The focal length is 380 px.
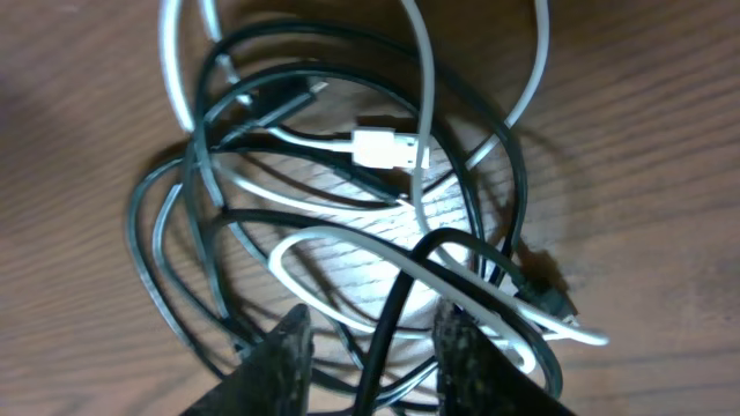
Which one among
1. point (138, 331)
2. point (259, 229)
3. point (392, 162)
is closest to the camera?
point (392, 162)

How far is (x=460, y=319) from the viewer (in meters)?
0.082

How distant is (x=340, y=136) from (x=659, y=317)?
0.145m

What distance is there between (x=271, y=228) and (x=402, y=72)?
8.0 cm

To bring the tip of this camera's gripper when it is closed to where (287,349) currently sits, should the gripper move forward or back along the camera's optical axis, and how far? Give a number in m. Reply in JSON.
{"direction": "back", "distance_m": 0.025}

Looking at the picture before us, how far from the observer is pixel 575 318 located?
152mm

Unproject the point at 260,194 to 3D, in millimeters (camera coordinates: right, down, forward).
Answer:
(-41, -5, 145)

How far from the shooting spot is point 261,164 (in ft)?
0.463

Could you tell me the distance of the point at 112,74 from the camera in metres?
0.133

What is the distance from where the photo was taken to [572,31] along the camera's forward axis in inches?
4.32

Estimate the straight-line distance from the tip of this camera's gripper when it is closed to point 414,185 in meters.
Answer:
0.059

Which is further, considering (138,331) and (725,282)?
(138,331)

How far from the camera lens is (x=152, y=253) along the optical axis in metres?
0.167

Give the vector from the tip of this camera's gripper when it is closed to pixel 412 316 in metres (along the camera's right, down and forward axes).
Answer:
(0.020, 0.013, 0.069)

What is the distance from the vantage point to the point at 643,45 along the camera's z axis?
0.358ft

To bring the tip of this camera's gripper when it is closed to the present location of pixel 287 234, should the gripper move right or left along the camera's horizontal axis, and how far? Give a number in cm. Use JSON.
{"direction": "left", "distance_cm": 3.2}

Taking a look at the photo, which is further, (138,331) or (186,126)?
(138,331)

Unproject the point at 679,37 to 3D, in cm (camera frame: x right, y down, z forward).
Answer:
(9.0, -4.9, 10.7)

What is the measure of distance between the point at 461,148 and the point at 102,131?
136mm

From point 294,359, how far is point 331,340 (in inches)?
4.43

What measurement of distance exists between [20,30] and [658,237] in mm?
238

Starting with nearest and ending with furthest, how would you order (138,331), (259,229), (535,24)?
(535,24) → (259,229) → (138,331)

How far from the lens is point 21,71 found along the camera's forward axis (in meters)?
0.137

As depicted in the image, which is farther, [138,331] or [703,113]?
[138,331]

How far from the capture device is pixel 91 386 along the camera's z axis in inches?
8.53

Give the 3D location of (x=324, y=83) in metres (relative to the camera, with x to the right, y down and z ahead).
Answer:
(-0.014, -0.041, 0.125)

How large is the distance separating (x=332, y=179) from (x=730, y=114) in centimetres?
12.8
